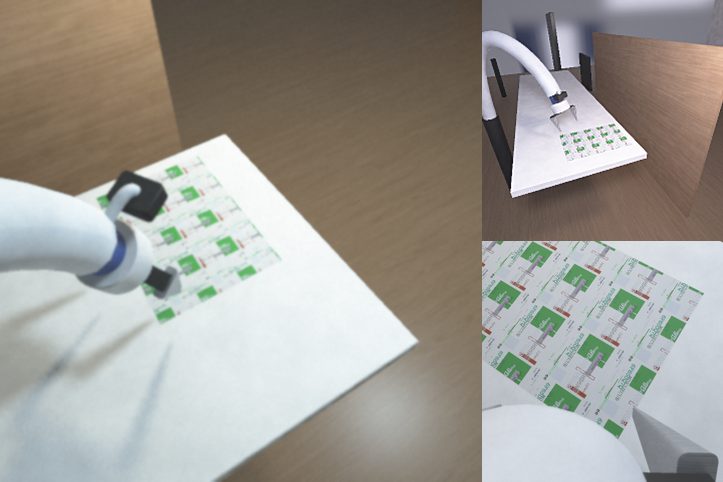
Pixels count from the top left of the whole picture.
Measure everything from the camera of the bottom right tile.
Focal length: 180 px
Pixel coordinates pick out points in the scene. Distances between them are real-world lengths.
Q1. dist the point at x=538, y=339 to the point at x=690, y=437? Say it as you would aloud.
A1. twenty centimetres

Q2. From the camera, how far is the point at x=690, y=437? Say it as you would aloud.
A2. nineteen centimetres

Q3. Which sits in front relative to the camera, the point at x=701, y=429 or the point at x=545, y=277?
A3. the point at x=701, y=429

Q4. distance the point at x=545, y=277 and the point at x=623, y=372
Say it as you would aloud.
A4. sixteen centimetres

Q5. What's the distance from my viewpoint to the point at x=548, y=384? Say it as you would aloud.
A5. twenty centimetres

